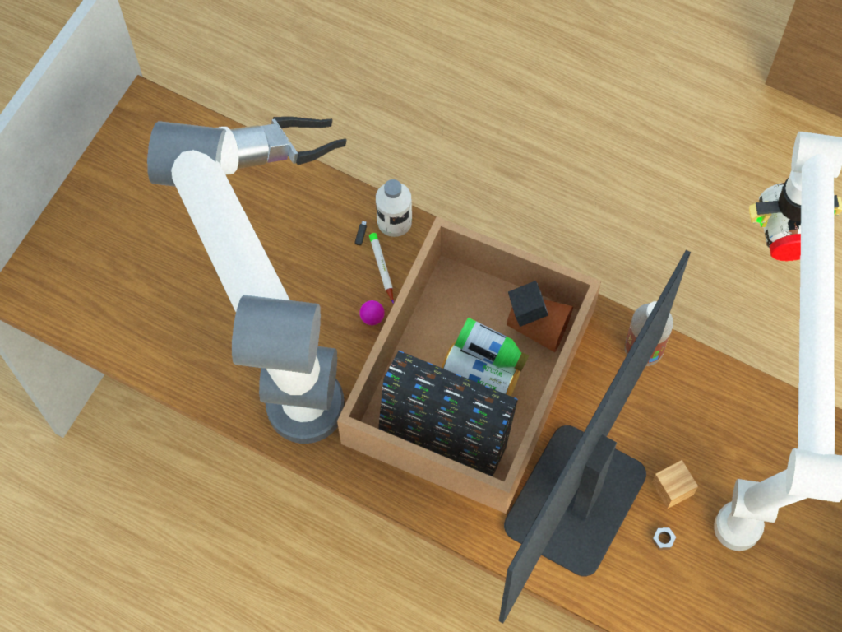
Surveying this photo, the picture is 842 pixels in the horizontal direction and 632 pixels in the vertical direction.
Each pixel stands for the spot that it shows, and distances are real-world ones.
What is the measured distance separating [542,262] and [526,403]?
0.788 feet

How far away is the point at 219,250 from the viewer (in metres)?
2.36

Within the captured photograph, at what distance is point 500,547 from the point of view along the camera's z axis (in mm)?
2600

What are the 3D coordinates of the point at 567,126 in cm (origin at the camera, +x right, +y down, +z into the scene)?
(34.3, -44.3, 371.5)

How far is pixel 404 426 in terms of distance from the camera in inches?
103.19

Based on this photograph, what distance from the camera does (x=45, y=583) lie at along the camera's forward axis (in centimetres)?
330.8

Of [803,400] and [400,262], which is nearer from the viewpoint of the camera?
[803,400]

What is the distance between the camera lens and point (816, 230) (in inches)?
86.53

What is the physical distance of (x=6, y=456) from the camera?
341.6 centimetres

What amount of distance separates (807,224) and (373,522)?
142.2 centimetres

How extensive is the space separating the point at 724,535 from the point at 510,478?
1.198ft

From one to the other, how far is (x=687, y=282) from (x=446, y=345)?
998 millimetres

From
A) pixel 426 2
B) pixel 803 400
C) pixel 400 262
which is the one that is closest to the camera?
pixel 803 400

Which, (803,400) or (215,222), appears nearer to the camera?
(803,400)

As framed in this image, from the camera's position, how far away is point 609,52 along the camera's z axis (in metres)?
3.79

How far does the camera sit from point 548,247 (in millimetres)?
3595

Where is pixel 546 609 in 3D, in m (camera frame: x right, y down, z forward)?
(0.259, 0.605, 3.277)
